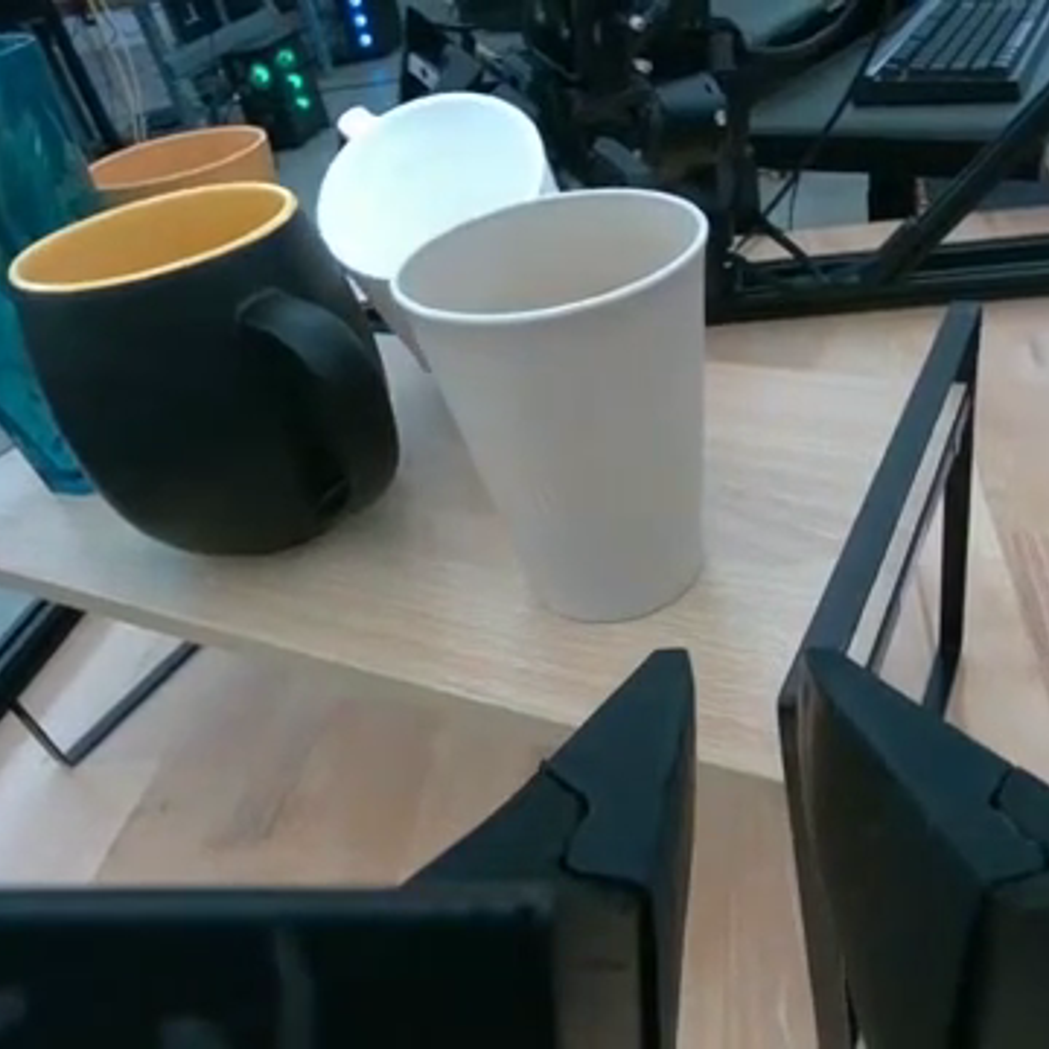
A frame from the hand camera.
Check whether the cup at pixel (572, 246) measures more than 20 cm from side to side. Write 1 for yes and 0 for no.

0

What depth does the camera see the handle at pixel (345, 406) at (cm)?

27.4 cm

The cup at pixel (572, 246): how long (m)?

0.119 m

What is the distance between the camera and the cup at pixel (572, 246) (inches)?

10.6 in

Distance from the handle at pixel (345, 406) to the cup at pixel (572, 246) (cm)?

8.1 cm

